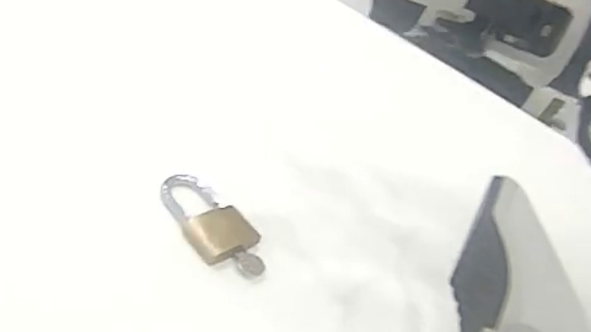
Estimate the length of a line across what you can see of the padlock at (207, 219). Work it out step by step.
Physical size: about 9.2 cm
Endpoints: (170, 178), (258, 276)
Apparent size = sqrt((258 - 170)^2 + (276 - 178)^2) = 132 px
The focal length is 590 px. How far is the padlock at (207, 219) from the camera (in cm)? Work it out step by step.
Depth = focal length * physical size / apparent size = 590 * 9.2 / 132 = 41.1 cm
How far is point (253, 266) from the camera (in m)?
0.380
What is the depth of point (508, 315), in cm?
8.8
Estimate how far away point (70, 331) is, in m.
0.304
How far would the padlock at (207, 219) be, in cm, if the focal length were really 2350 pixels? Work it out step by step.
Depth = focal length * physical size / apparent size = 2350 * 9.2 / 132 = 163.8 cm
